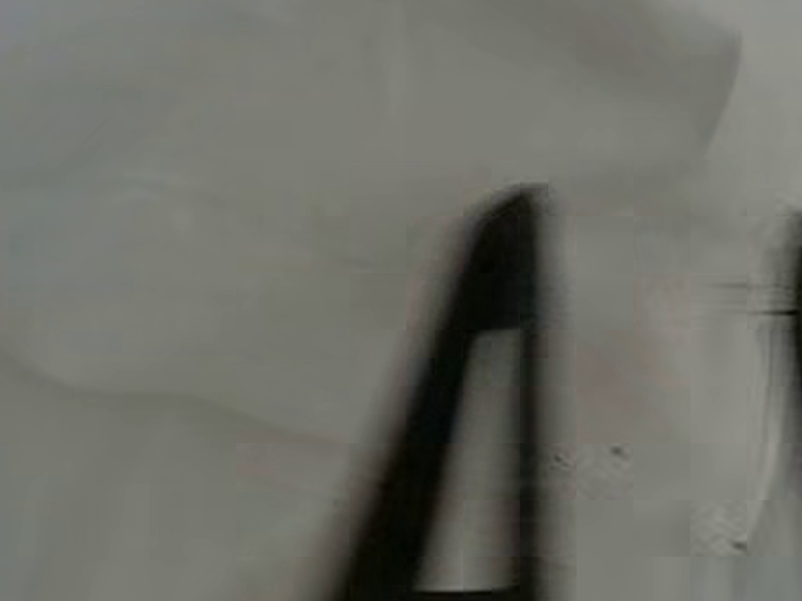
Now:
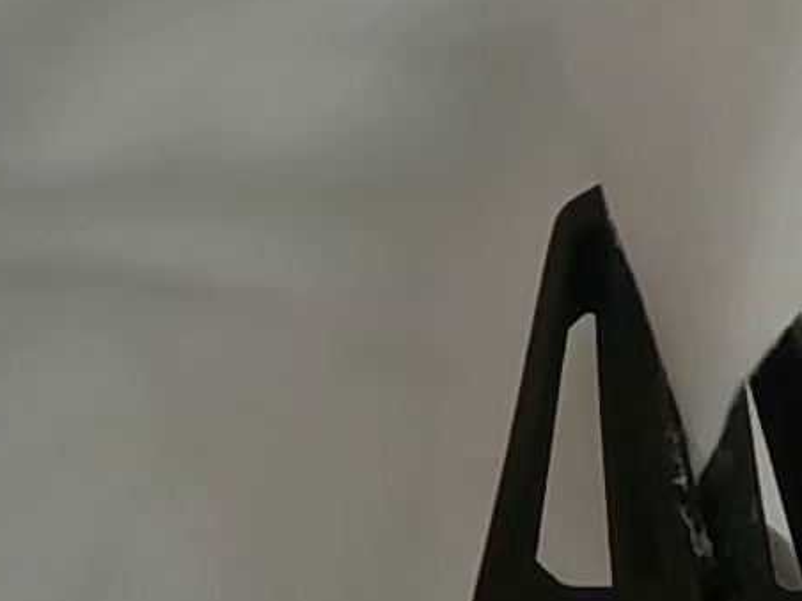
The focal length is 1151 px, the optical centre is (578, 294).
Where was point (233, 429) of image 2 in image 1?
out of view
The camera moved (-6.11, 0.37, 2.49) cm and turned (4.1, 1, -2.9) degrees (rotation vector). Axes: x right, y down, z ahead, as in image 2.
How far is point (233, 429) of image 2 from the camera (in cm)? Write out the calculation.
In image 1: out of view, so can't triangulate
Estimated depth ≈ 17.1 cm
